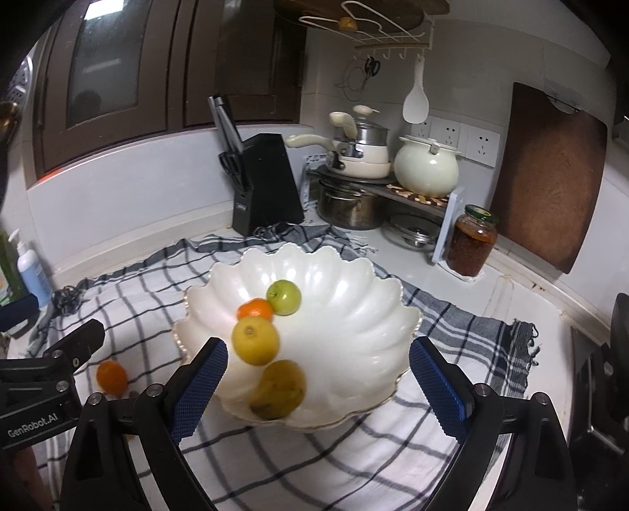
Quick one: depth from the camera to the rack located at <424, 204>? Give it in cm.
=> 45.7cm.
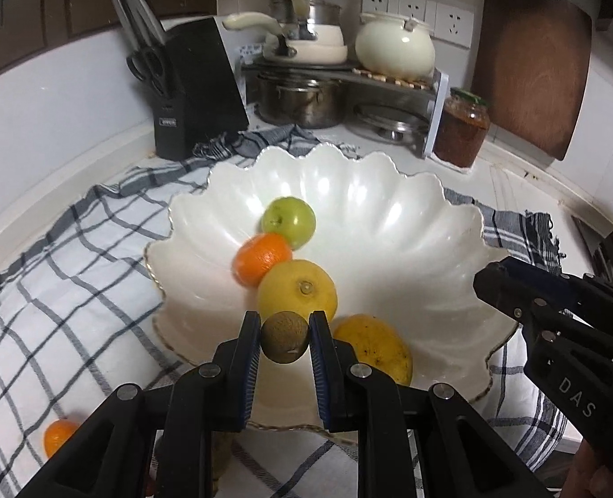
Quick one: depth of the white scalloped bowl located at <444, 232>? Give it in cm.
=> 25.3cm.
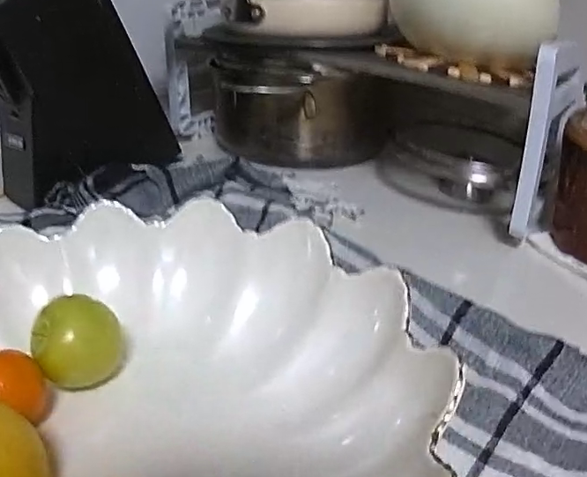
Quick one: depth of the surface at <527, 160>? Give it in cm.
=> 38.7cm.
